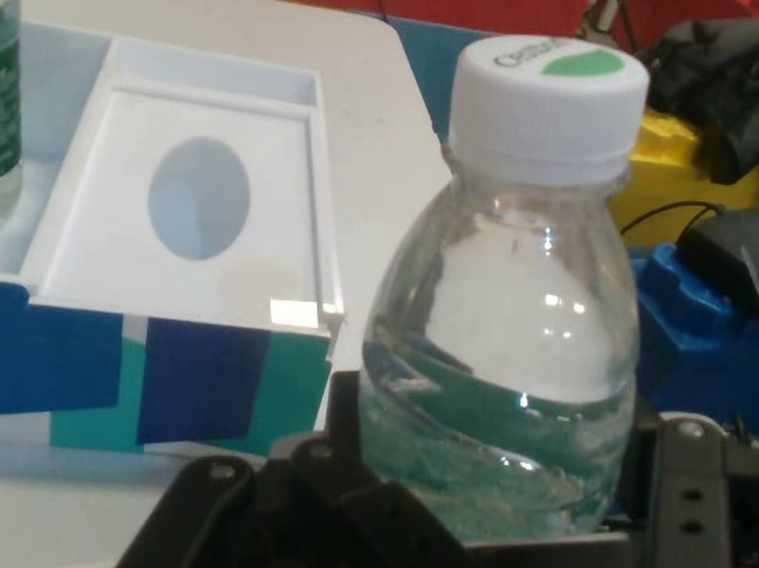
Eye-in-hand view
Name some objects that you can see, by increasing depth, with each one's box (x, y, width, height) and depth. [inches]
1. black bag: [642, 19, 117, 165]; 46.5 in
2. yellow plastic block: [609, 111, 150, 136]; 46.9 in

